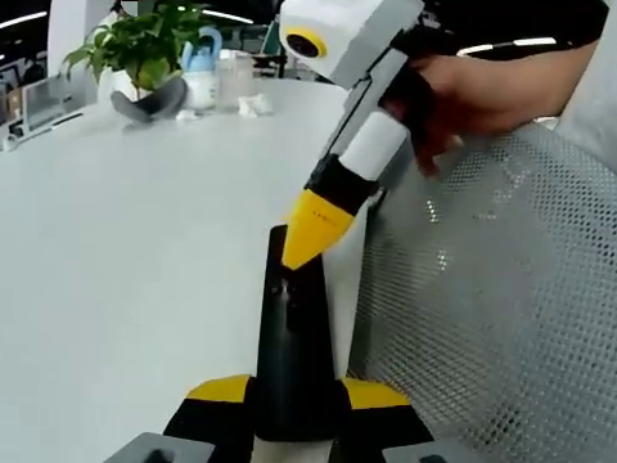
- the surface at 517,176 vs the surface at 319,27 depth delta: 0.9 in
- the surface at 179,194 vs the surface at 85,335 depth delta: 5.3 in
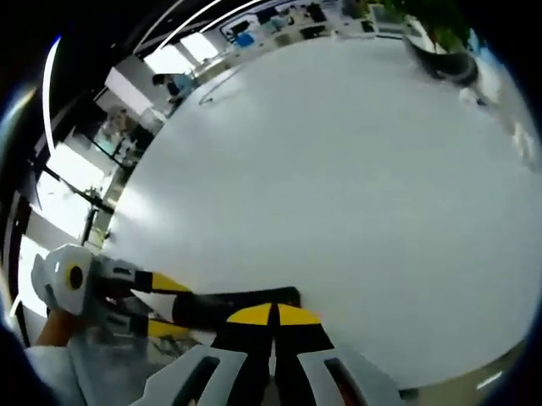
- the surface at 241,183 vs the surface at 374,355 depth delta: 5.3 in
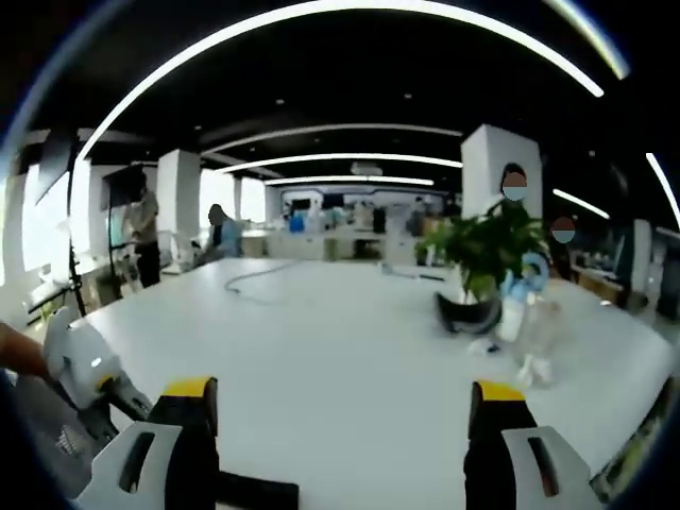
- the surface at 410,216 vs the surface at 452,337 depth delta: 116.5 in
